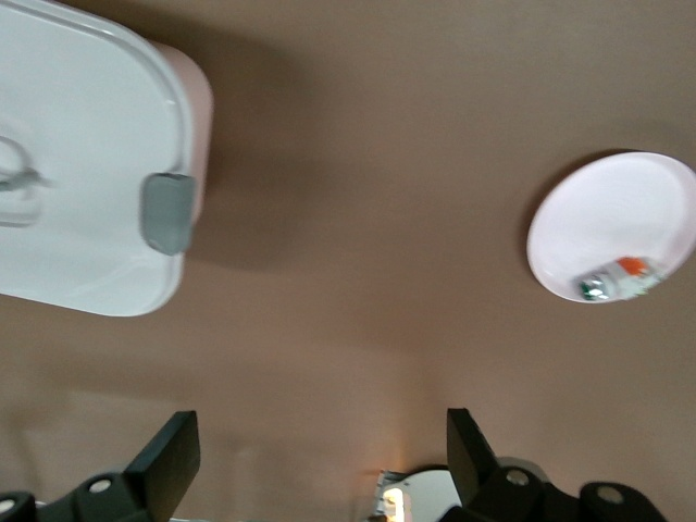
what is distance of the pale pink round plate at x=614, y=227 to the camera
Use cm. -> 48.1 cm.
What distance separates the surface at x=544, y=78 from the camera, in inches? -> 16.1 in.
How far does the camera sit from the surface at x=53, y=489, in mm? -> 777 mm.
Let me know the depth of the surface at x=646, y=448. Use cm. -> 66.8 cm.
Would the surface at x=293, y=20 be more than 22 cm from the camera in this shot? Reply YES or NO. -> YES.
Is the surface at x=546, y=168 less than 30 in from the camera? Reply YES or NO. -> YES.
